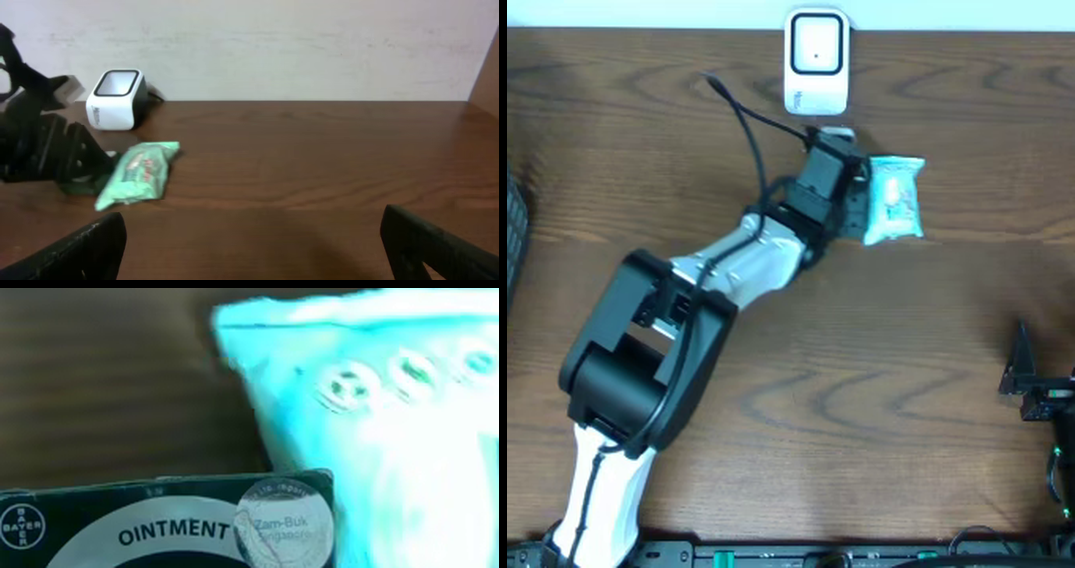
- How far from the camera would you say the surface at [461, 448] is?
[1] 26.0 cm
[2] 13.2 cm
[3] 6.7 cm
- 2
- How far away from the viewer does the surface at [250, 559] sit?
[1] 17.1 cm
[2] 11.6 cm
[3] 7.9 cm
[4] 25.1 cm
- 3
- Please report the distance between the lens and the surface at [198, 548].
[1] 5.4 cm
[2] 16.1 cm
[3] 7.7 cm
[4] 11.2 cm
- 3
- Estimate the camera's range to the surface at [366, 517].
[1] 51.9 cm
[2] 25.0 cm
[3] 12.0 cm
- 3
